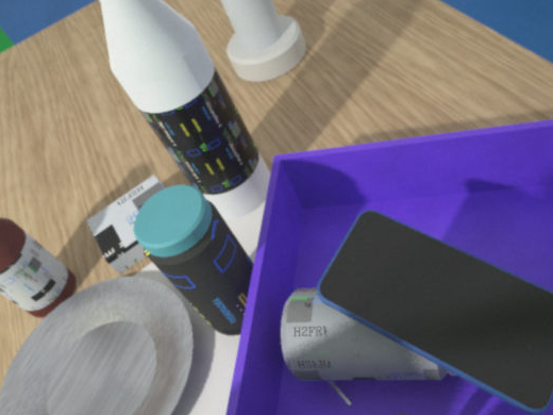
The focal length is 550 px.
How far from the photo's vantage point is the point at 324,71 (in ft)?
2.19

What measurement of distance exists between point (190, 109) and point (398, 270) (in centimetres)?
21.7

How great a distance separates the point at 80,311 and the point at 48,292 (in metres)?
0.04

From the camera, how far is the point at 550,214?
0.45 m

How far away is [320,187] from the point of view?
1.677ft

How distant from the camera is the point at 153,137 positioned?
698 millimetres

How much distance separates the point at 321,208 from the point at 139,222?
0.20 metres

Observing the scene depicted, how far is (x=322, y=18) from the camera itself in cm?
74.1

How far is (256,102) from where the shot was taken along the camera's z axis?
26.56 inches

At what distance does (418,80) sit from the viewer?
60.5 centimetres

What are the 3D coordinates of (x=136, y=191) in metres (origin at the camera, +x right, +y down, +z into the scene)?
(-0.150, -0.018, 0.602)

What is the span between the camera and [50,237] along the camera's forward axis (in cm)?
64.5

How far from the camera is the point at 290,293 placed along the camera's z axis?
482 mm

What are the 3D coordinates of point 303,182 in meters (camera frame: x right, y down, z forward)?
(0.025, -0.023, 0.508)

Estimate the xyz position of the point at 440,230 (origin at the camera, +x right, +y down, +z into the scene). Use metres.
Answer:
(0.142, 0.020, 0.474)
